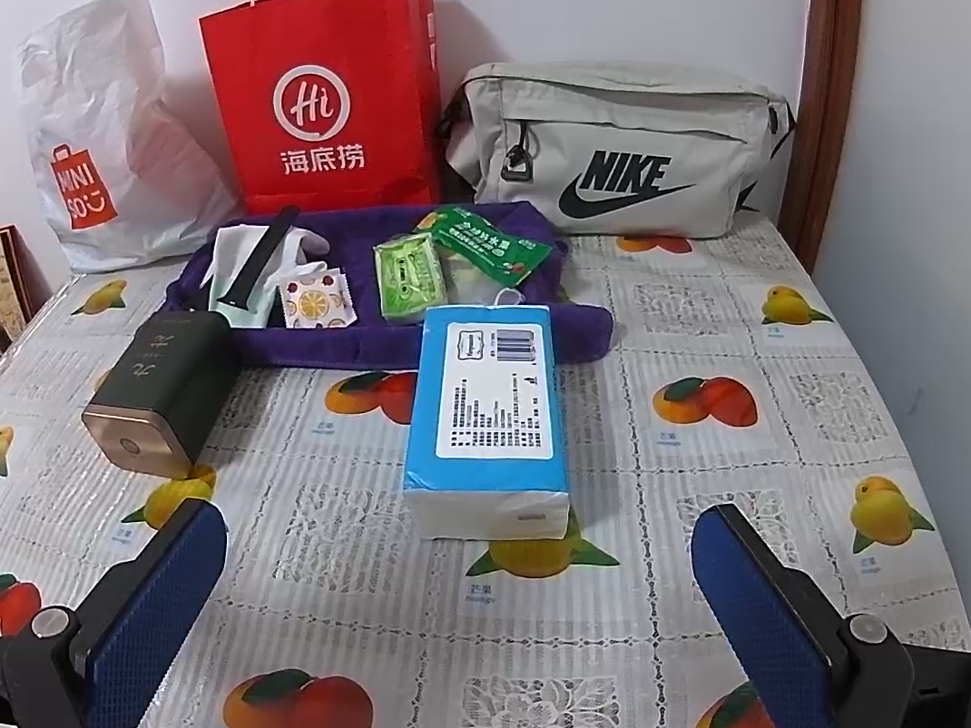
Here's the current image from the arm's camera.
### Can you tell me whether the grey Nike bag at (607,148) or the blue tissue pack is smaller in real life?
The blue tissue pack.

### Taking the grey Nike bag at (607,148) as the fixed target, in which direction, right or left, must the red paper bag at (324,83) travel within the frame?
Right.

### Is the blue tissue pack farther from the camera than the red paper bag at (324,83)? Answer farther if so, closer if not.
Closer.

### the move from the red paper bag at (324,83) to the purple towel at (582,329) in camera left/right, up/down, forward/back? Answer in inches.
9.1 inches right, 10.0 inches down, 3.5 inches back.

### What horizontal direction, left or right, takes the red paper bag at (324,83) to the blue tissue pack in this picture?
Right.

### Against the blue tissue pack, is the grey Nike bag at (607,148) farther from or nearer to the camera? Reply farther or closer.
Farther.

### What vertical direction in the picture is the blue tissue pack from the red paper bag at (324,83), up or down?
Down.

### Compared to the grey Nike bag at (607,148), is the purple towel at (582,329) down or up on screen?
Down.

